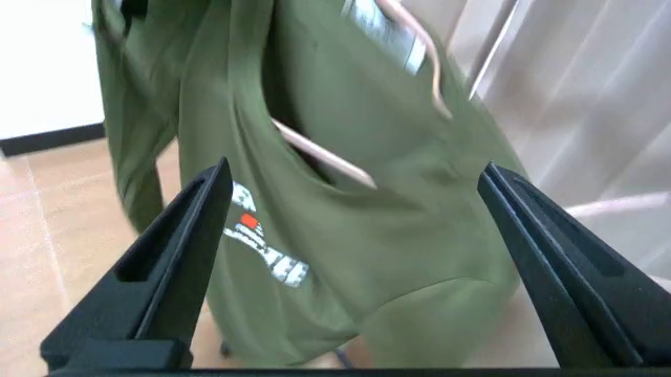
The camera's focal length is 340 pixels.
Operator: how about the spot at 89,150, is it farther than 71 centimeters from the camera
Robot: yes
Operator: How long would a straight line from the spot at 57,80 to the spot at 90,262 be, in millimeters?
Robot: 797 millimeters
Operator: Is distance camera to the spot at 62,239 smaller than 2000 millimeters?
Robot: yes
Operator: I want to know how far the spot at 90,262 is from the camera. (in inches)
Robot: 42.6 inches
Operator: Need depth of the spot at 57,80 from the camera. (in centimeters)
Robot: 135.0 centimeters
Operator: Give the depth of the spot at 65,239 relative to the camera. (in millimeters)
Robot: 1125 millimeters
